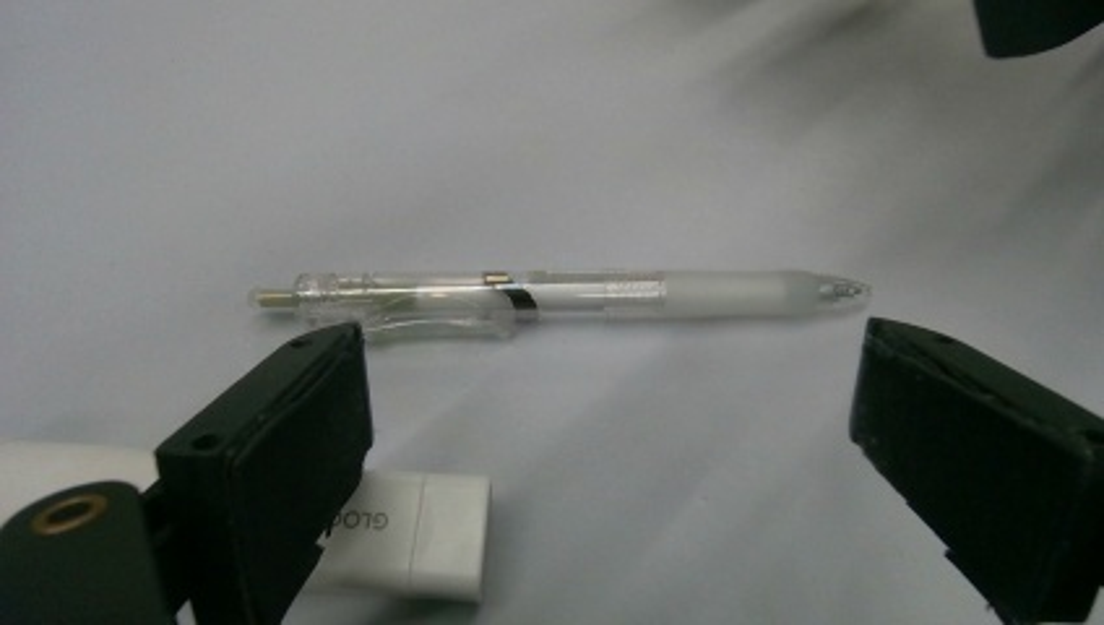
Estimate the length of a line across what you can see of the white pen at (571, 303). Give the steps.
Actual size ≈ 15.4 cm
Edge pixels: (261, 308), (868, 299)
Size in the image = √((868 − 261)² + (308 − 299)²) = 607 px
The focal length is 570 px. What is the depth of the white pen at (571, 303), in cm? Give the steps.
Depth = focal length × actual size ÷ size in the image = 570 × 15.4 ÷ 607 = 14.5 cm
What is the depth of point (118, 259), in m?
0.14
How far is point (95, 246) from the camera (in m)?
0.14
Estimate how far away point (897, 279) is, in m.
0.15
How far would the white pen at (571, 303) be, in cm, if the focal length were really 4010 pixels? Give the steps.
Depth = focal length × actual size ÷ size in the image = 4010 × 15.4 ÷ 607 = 101.7 cm
